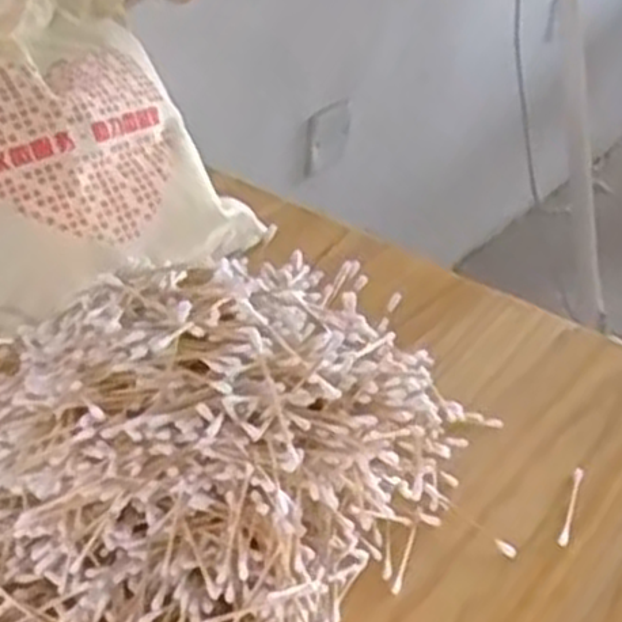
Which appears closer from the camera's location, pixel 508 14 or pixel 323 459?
pixel 323 459

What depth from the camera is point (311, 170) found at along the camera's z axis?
1281mm

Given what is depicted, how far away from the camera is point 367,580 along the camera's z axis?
0.616m

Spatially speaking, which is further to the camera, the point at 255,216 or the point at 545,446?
the point at 255,216

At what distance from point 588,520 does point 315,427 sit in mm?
223

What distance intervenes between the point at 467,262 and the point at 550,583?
1.156 meters

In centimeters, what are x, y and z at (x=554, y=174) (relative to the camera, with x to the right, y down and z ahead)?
(37.1, -20.7, 152.9)

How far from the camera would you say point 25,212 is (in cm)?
75.1

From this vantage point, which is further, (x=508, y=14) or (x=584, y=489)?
(x=508, y=14)

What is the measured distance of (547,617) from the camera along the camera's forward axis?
603mm

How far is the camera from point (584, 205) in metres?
1.553

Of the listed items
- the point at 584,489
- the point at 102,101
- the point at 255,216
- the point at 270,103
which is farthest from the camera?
the point at 270,103

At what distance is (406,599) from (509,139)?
1027 millimetres

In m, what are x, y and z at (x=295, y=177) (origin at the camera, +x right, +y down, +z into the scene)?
(-0.019, -0.168, 1.267)

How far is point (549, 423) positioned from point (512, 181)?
0.900m

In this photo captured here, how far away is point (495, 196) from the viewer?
1.614m

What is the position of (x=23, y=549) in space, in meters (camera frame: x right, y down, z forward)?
(-0.160, 0.133, 0.576)

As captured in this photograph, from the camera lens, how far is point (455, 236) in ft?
5.577

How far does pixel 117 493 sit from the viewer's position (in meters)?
0.514

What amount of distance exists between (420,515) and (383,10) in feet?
3.052

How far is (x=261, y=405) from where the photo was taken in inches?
20.84

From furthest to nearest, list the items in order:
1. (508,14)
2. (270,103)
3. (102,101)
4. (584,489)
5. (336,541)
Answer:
(508,14)
(270,103)
(102,101)
(584,489)
(336,541)

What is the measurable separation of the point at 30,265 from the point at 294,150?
531mm
